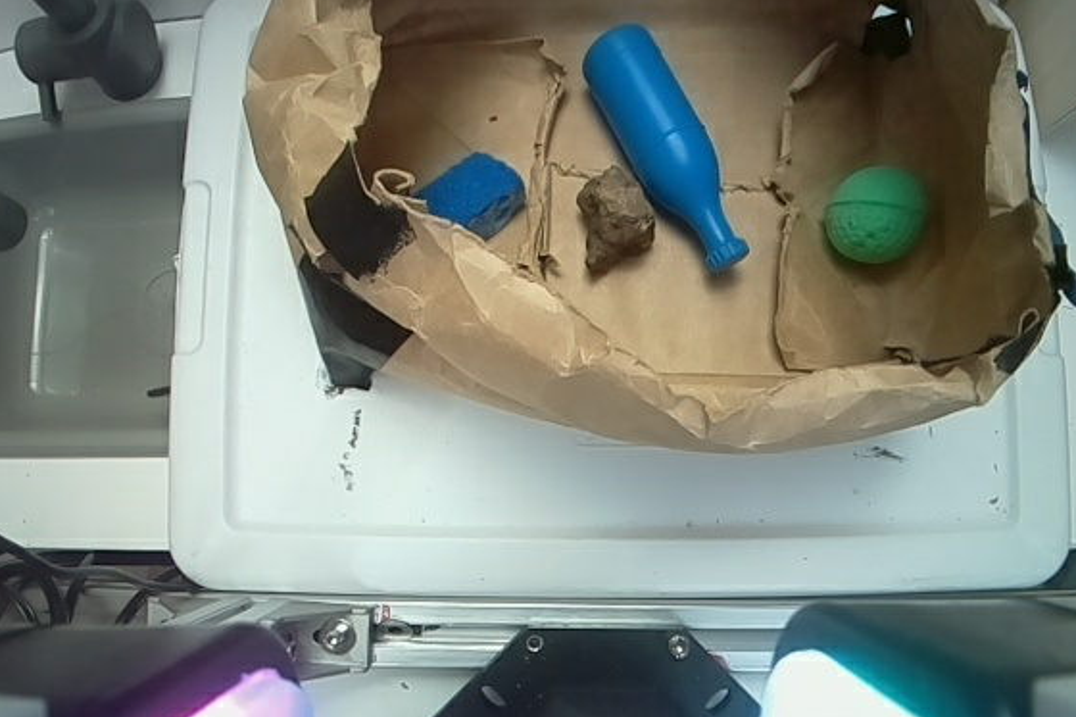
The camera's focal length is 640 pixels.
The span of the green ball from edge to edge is 40 mm.
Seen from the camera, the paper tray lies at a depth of 160 mm.
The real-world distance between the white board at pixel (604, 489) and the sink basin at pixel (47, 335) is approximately 338 mm.
